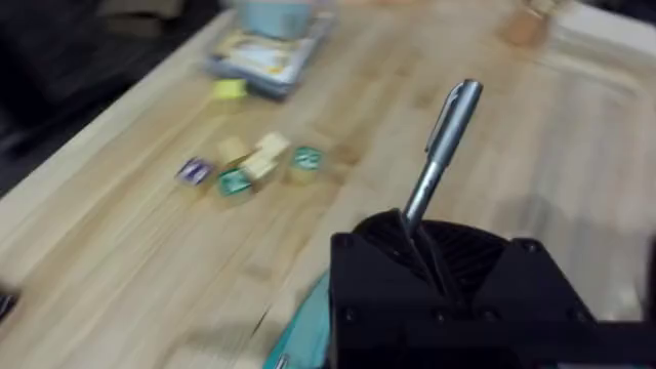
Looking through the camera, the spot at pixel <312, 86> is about 52.6cm away.
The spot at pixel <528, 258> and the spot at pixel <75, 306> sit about 40.9cm from each other.
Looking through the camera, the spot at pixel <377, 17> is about 60.1cm away.
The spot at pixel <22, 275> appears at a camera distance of 38.1cm.
